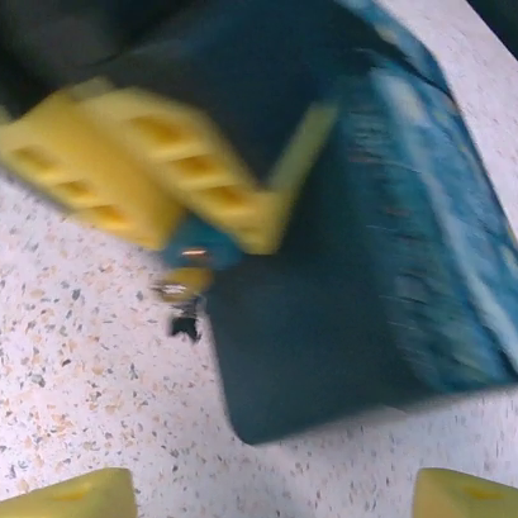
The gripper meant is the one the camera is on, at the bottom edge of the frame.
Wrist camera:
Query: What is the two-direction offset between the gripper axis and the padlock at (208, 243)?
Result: left by 1.7 cm, up by 3.1 cm
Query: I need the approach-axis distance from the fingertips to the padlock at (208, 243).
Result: about 5.4 cm
